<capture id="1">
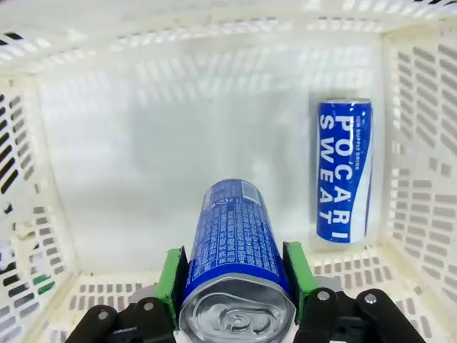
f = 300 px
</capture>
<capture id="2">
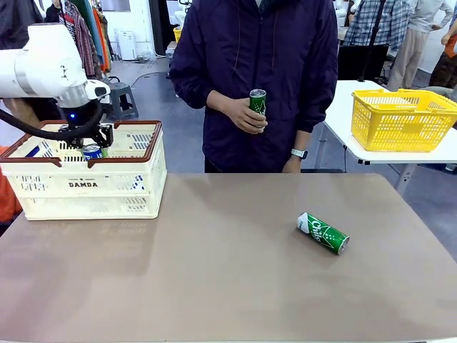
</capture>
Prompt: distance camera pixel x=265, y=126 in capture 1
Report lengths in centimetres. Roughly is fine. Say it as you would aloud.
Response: twenty-nine centimetres

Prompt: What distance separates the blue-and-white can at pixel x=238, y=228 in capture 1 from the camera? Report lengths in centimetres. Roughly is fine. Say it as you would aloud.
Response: fifteen centimetres

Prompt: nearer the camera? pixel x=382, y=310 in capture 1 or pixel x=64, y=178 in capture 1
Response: pixel x=382, y=310 in capture 1

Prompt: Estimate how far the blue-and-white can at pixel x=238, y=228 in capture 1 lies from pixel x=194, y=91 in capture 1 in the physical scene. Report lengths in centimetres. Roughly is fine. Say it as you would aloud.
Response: seventeen centimetres

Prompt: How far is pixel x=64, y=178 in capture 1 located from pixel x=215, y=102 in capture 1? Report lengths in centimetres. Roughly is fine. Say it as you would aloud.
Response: eighteen centimetres

